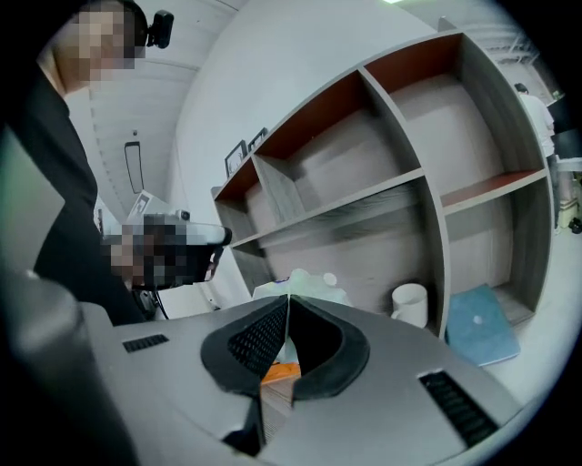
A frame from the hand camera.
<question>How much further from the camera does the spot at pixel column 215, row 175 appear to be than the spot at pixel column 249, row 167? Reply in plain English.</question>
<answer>The front-to-back separation from the spot at pixel column 249, row 167 back to the spot at pixel column 215, row 175 is 33.4 centimeters.</answer>
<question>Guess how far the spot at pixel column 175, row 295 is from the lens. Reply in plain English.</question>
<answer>The spot at pixel column 175, row 295 sits 76.3 centimeters from the camera.</answer>
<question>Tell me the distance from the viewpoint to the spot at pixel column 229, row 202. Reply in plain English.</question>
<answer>Measured from the camera, the spot at pixel column 229, row 202 is 57.4 centimeters away.</answer>
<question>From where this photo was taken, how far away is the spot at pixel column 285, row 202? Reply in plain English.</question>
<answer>The camera sees the spot at pixel column 285, row 202 at a depth of 37.1 centimeters.</answer>
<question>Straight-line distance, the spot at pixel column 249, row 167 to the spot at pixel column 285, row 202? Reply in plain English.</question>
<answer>Between the spot at pixel column 249, row 167 and the spot at pixel column 285, row 202, the distance is 16.5 centimeters.</answer>
